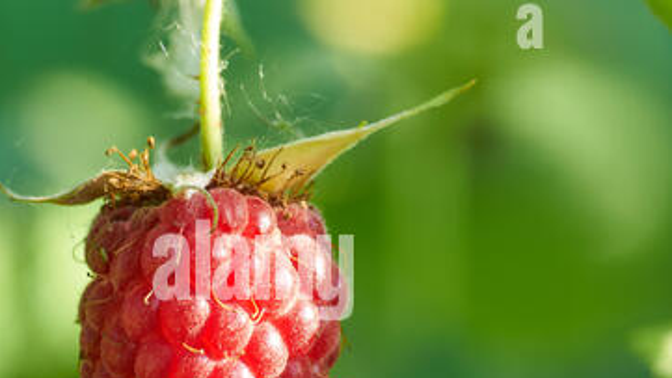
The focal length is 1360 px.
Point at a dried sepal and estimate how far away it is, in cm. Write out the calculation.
Location: (309, 155)
Opposite edges: (216, 181), (473, 84)
Apparent span = √((473 − 216)² + (181 − 84)²) = 275 px
True span ≈ 1.9 cm
Distance from the camera = focal length × true span ÷ apparent span = 1360 × 1.9 ÷ 275 = 9.4 cm
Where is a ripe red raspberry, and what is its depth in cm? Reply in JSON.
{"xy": [207, 341], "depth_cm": 9.0}
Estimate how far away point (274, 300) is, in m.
0.09
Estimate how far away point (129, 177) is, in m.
0.09
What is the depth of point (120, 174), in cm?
9.3
